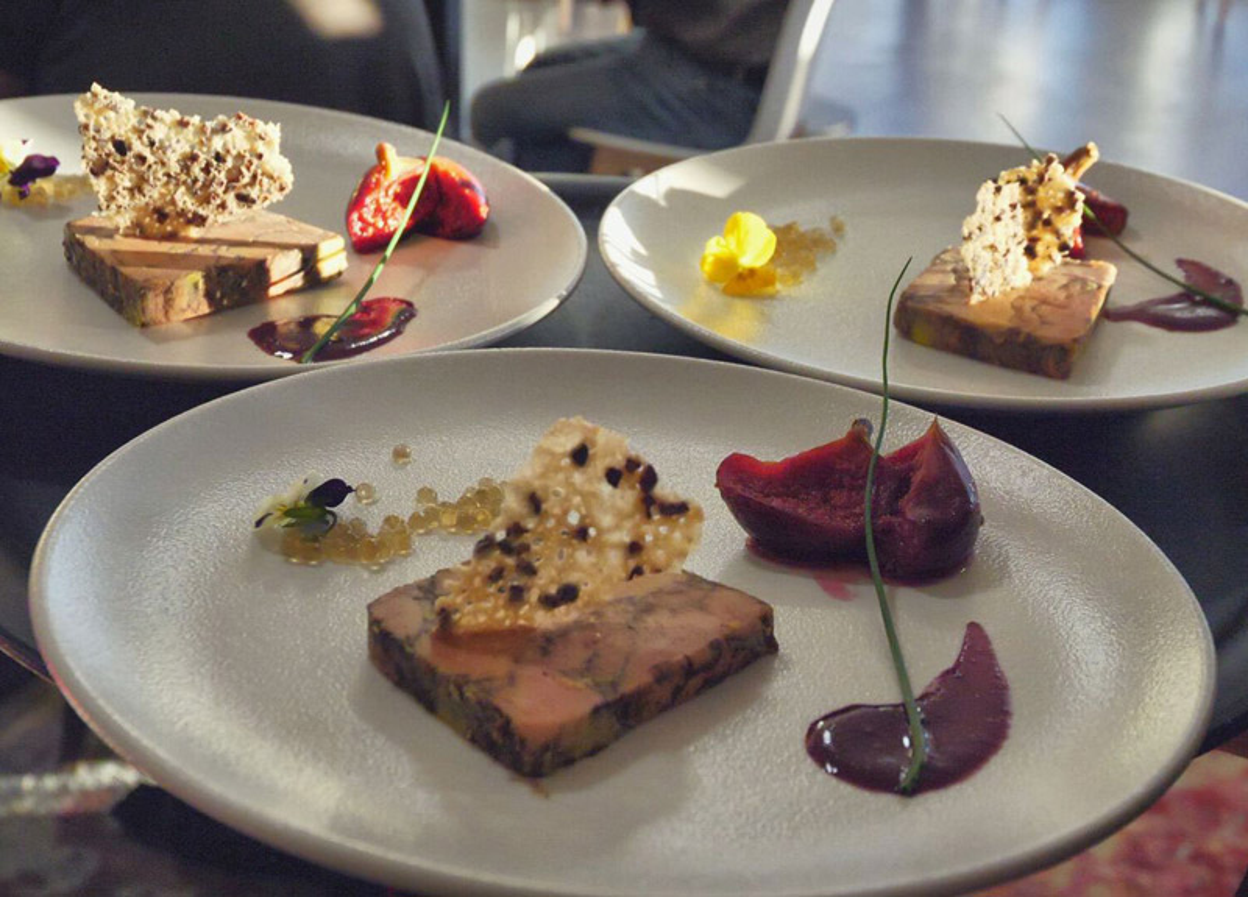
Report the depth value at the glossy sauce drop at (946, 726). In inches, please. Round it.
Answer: around 18 in
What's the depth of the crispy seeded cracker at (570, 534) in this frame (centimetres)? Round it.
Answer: around 47 cm
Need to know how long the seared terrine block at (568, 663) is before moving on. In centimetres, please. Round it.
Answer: around 8 cm
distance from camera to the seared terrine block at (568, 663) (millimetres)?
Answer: around 466 mm
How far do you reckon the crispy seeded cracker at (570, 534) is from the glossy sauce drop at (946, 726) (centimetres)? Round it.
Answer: around 9 cm
